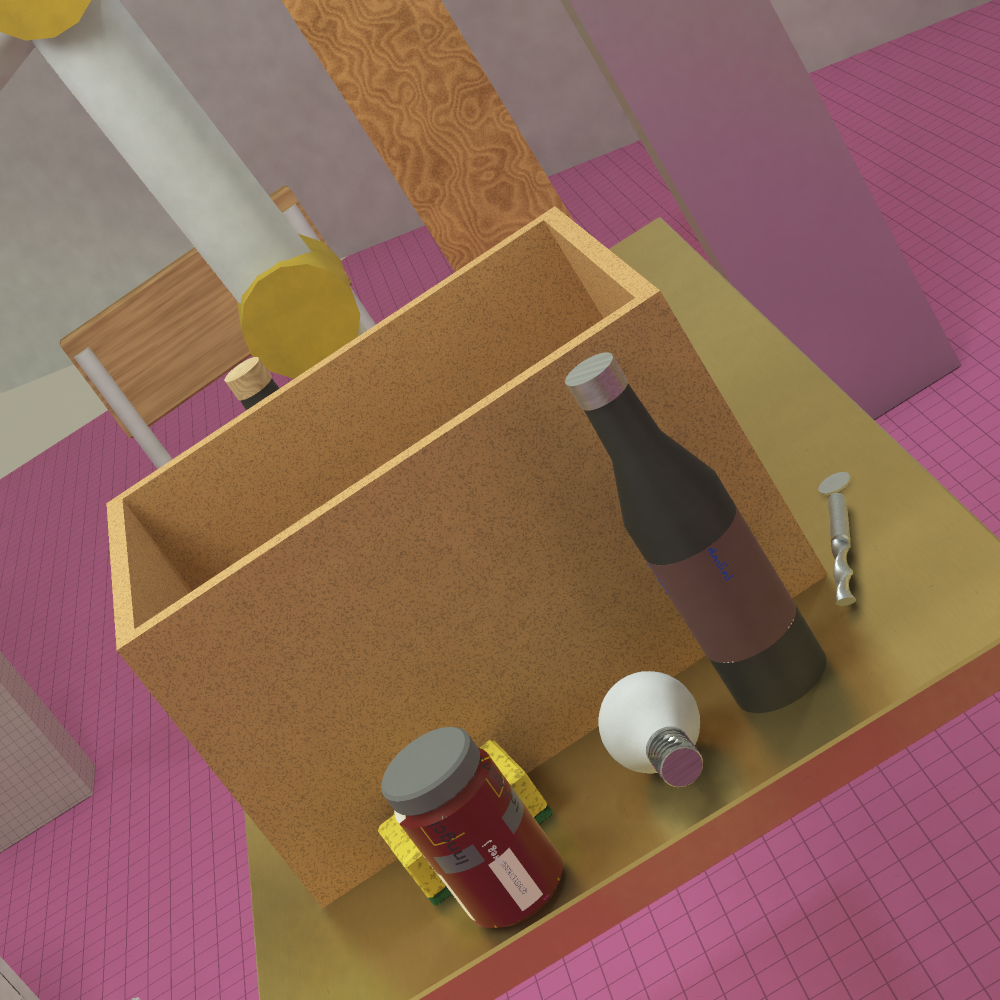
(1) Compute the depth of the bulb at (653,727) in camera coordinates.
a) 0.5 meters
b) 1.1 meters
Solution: b)
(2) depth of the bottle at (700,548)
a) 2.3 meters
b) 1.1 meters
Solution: b)
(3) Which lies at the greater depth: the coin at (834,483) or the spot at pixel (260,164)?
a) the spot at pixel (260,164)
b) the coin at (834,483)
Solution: a)
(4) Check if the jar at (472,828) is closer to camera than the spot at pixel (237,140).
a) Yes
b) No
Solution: a)
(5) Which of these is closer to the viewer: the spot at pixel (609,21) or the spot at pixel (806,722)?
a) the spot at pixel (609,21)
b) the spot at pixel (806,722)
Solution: b)
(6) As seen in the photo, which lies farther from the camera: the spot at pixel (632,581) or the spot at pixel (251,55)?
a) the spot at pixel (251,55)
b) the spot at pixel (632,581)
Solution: a)
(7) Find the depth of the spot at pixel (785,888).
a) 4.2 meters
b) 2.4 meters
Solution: b)
